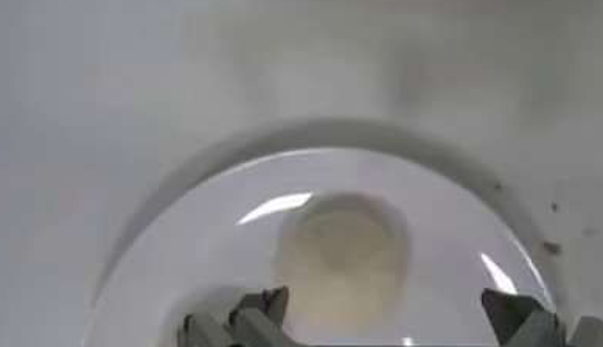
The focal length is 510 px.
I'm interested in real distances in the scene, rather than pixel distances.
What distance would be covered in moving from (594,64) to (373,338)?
0.256 meters

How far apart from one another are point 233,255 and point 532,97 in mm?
239

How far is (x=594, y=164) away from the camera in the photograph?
347mm

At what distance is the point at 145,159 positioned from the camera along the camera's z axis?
0.363m

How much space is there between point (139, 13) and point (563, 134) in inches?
12.43

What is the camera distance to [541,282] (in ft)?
1.087

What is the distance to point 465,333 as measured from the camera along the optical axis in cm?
33.7

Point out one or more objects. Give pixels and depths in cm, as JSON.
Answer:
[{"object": "baozi", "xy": [342, 251], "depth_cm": 34.4}, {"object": "plate", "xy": [157, 294], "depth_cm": 33.8}]

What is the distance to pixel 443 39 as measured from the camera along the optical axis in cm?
36.2

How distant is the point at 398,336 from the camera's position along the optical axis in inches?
13.39

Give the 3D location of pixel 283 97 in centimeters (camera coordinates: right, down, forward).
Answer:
(-1.1, -5.3, 36.3)

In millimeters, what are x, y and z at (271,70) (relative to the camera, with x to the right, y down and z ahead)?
(-20, -72, 366)

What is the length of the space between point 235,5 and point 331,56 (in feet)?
0.255

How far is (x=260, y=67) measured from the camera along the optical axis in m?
0.366

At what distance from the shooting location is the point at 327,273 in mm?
344
